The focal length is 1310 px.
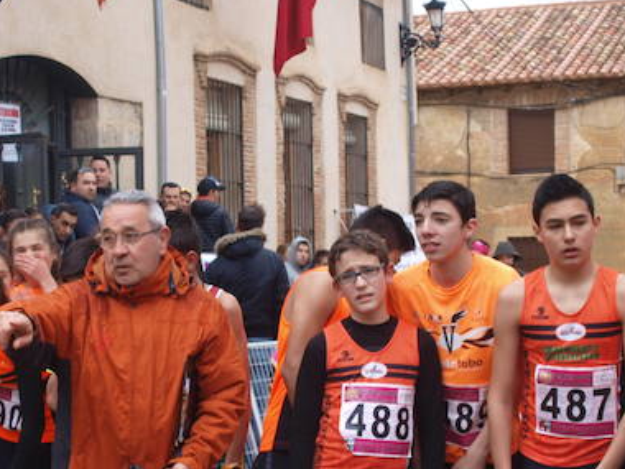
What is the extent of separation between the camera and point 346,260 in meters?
4.36

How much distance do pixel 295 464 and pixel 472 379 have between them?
0.71 metres

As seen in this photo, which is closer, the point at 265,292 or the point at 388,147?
the point at 265,292

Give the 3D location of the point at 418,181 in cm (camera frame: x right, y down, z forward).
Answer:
(295, -146, 3667)

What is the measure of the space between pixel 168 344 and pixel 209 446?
352 millimetres

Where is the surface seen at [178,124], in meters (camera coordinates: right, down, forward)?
(-1.70, -1.39, 16.77)

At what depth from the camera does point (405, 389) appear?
433 cm

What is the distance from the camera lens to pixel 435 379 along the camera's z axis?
4390 mm

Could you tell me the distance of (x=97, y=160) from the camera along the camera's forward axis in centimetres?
1140

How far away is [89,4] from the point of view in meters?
15.1

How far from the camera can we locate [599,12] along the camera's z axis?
3947 centimetres

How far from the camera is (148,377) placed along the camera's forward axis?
4129 mm

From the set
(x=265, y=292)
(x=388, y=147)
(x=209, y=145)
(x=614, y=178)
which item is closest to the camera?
(x=265, y=292)

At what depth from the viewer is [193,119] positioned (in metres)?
17.1

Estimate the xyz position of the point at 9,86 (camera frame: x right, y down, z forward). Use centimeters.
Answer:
(-326, -159, 1424)

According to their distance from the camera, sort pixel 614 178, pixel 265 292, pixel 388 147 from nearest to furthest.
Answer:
1. pixel 265 292
2. pixel 388 147
3. pixel 614 178

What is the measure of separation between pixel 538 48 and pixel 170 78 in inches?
906

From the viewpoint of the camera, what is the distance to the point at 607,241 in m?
35.5

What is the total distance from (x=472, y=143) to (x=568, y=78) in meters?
3.18

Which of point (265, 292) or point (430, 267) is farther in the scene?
point (265, 292)

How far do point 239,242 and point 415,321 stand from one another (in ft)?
14.2

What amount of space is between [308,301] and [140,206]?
0.76m
